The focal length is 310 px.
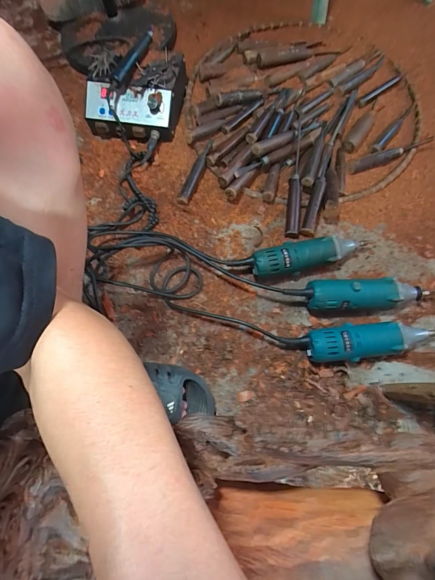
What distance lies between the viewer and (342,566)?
18.9 cm

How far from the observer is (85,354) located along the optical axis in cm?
19.0

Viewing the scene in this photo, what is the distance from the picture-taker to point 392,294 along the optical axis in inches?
20.10

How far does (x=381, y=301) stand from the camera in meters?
0.508

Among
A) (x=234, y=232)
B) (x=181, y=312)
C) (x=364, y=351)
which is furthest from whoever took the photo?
(x=234, y=232)

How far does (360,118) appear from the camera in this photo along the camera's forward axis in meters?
0.684

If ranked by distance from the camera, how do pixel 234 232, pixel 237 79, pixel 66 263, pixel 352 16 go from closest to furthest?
pixel 66 263
pixel 234 232
pixel 237 79
pixel 352 16

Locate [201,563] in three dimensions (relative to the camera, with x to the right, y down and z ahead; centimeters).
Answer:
(-0.6, 10.1, 11.4)

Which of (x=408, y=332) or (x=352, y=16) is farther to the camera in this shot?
(x=352, y=16)

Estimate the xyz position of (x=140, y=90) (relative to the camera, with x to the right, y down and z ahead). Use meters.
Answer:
(-0.155, -0.399, 0.622)

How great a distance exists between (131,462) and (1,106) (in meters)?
0.200

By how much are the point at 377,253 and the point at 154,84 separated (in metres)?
0.544

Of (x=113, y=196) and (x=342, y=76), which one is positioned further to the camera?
(x=342, y=76)

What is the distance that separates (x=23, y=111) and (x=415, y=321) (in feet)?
1.999

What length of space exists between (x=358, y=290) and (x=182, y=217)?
0.347 m

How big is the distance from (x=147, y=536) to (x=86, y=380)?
0.087m

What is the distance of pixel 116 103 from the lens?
0.638m

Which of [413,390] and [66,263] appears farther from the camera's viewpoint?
[413,390]

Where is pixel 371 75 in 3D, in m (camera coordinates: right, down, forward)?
(0.357, -0.500, 0.722)

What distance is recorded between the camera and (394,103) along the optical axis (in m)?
0.701

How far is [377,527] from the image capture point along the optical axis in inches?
6.67

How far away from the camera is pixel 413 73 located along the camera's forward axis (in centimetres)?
73.4

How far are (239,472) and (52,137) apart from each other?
0.863 ft
